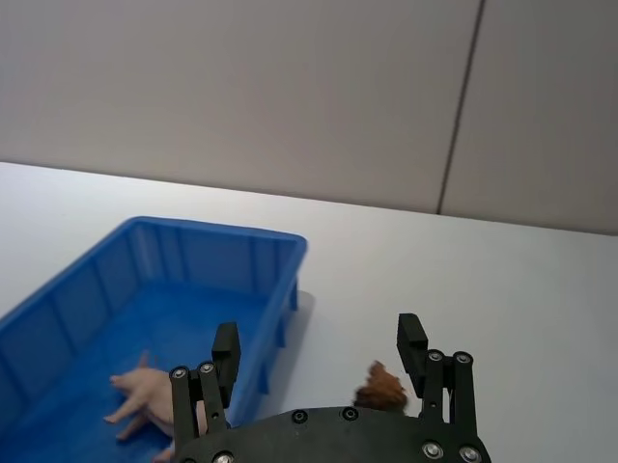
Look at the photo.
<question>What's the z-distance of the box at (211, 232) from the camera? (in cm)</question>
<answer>The box at (211, 232) lies at roughly 34.9 centimeters from the camera.</answer>
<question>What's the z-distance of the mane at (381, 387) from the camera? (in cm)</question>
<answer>The mane at (381, 387) lies at roughly 21.2 centimeters from the camera.</answer>
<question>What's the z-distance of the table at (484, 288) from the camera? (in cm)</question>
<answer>The table at (484, 288) lies at roughly 39.5 centimeters from the camera.</answer>
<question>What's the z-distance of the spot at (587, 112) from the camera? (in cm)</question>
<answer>The spot at (587, 112) lies at roughly 42.9 centimeters from the camera.</answer>
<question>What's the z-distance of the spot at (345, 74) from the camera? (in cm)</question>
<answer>The spot at (345, 74) lies at roughly 47.1 centimeters from the camera.</answer>
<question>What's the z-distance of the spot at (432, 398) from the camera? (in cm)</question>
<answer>The spot at (432, 398) lies at roughly 12.7 centimeters from the camera.</answer>
